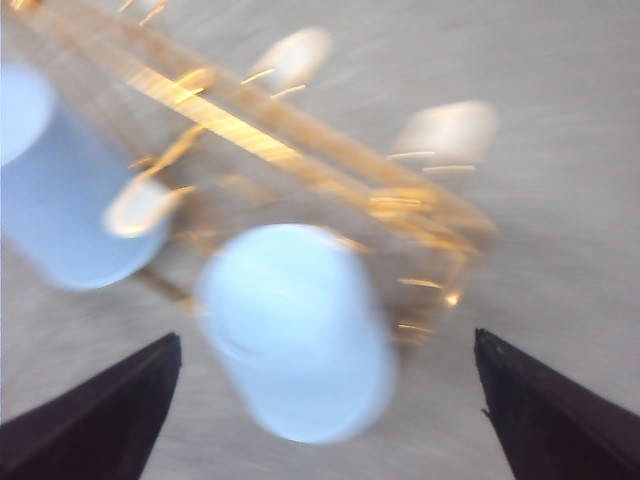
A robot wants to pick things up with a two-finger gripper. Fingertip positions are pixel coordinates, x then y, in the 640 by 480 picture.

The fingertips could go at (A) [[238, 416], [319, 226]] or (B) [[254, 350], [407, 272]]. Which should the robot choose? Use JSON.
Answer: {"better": "A", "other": "finger_hits_object"}

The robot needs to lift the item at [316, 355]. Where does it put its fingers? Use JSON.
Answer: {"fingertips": [[211, 389], [385, 295]]}

